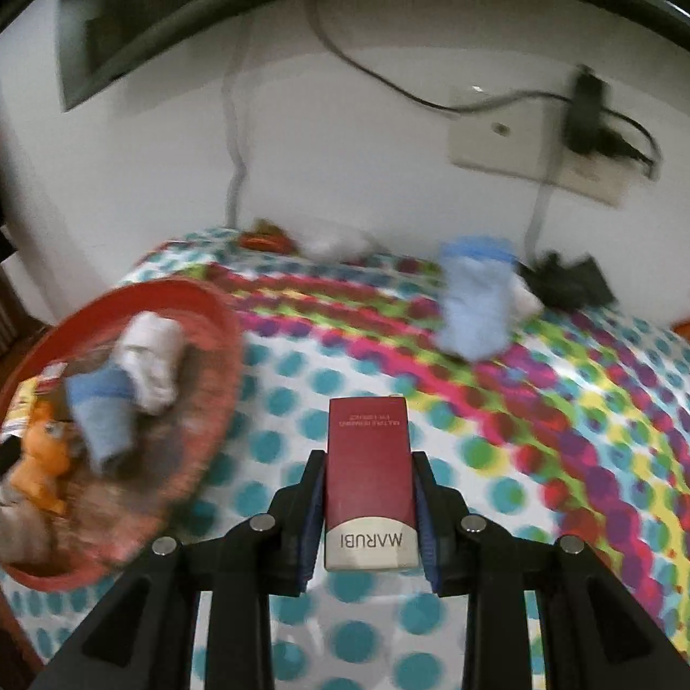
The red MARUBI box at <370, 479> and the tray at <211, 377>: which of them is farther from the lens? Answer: tray
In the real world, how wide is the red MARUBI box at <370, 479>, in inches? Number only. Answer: 1.1
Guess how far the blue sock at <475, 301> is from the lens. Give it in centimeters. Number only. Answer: 22.9
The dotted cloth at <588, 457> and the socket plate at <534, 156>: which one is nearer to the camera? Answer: dotted cloth
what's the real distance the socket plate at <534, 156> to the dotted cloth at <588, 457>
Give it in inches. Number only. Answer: 10.0
